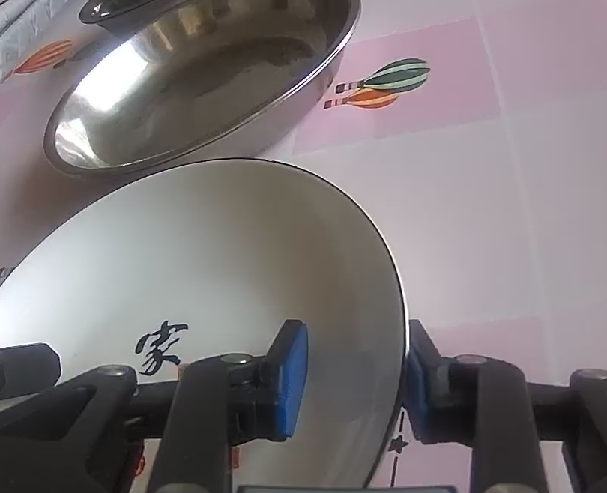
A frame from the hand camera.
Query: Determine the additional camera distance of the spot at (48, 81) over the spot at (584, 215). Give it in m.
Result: 0.297m
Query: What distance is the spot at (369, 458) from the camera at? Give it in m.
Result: 0.119m
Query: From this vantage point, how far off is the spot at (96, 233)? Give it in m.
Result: 0.207m
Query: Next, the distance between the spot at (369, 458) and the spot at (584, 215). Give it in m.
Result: 0.120m
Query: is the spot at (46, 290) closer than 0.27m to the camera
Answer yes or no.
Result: yes
